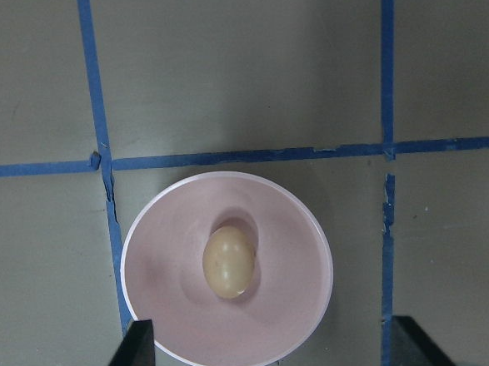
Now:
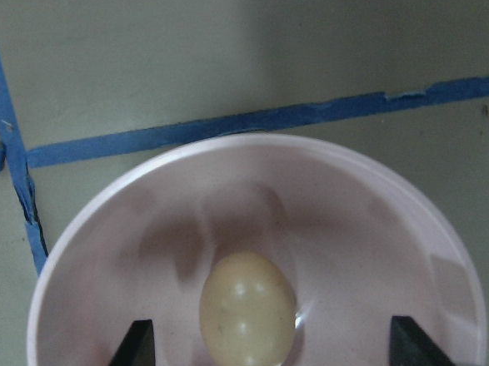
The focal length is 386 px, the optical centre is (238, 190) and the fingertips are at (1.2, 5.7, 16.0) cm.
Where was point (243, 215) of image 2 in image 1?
[230, 208]
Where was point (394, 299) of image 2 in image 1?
[303, 263]
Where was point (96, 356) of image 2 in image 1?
[149, 279]
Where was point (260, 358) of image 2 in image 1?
[233, 286]
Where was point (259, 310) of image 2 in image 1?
[235, 259]
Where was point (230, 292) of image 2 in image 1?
[220, 248]
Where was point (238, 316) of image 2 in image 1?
[223, 262]
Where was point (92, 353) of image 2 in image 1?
[147, 277]
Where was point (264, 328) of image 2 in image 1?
[236, 270]
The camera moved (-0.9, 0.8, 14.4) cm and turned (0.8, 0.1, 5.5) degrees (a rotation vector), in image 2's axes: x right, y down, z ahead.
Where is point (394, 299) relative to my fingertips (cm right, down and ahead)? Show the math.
Match in image 1: (303, 263)
Lens distortion: small
Corrected for the turn = (303, 263) rotated by (-0.8, -0.1, -5.5) degrees = (309, 262)
Shift in x = 309 − 394 = -85 px
Pixels from centre = 309 − 238 = 71 px
Depth = (focal length × move right − pixels from centre × move ahead) / shift = (386 × (-0.9) − 71 × 14.4) / (-85) = (-347.4 − 1022.4) / (-85) = -1369.8 / (-85) = 16.1 cm
Right of the camera = (x − centre x) × depth / focal length = (394 − 238) × 16.1 / 386 = 6.5 cm
Down from the camera = (y − centre y) × depth / focal length = (299 − 190) × 16.1 / 386 = 4.5 cm
Offset = (right, down, depth) − fingertips = (6.5, 4.5, 16.1) − (1.2, 5.7, 16.0) = (5.3, -1.2, 0.1) cm
Would the fingertips close on that exact spot? no
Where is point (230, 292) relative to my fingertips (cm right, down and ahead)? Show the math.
Match in image 1: (220, 248)
Lens distortion: small
Corrected for the turn = (220, 248) rotated by (-0.8, -0.1, -5.5) degrees = (225, 255)
Shift in y = 255 − 292 = -37 px
Pixels from centre = 255 − 190 = 65 px
Depth = (focal length × move down − pixels from centre × move ahead) / shift = (386 × 0.8 − 65 × 14.4) / (-37) = (308.8 − 936) / (-37) = -627.2 / (-37) = 17.0 cm
Right of the camera = (x − centre x) × depth / focal length = (230 − 238) × 17.0 / 386 = -0.4 cm
Down from the camera = (y − centre y) × depth / focal length = (292 − 190) × 17.0 / 386 = 4.5 cm
Offset = (right, down, depth) − fingertips = (-0.4, 4.5, 17.0) − (1.2, 5.7, 16.0) = (-1.6, -1.2, 1.0) cm
Would the fingertips close on that exact spot? maybe
